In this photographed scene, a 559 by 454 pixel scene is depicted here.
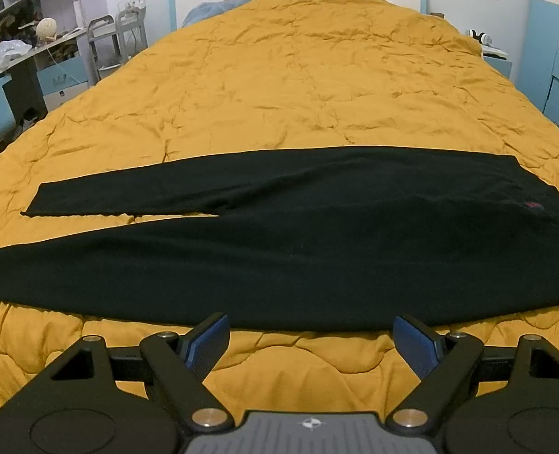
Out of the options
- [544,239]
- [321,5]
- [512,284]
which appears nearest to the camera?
[512,284]

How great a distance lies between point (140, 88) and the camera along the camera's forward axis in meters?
0.883

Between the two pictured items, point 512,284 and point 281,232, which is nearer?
point 512,284

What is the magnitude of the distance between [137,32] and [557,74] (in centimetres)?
266.0

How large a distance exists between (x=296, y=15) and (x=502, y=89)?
3.383 ft

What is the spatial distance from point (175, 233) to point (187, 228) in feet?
0.051

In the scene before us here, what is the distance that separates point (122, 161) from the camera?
0.583 m

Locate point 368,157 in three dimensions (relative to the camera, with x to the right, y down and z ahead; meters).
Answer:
(0.139, -0.110, 0.519)

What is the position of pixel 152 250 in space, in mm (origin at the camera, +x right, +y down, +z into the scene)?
(-142, 26, 364)

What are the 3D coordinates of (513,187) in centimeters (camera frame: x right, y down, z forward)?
(35.3, -6.4, 42.8)

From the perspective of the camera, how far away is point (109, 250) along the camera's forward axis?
1.212ft

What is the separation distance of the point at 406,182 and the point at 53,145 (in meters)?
0.749

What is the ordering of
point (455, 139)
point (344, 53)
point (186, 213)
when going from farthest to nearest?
1. point (344, 53)
2. point (455, 139)
3. point (186, 213)

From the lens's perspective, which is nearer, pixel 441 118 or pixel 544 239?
pixel 544 239

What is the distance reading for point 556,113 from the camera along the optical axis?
5.062 ft

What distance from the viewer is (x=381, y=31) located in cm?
130.5

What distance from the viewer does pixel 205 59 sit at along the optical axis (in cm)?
112.6

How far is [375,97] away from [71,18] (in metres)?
2.117

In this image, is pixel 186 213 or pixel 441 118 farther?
pixel 441 118

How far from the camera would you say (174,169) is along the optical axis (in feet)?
1.758

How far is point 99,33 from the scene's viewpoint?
61.41 inches

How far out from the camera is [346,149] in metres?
0.545

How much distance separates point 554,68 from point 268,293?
2355 millimetres
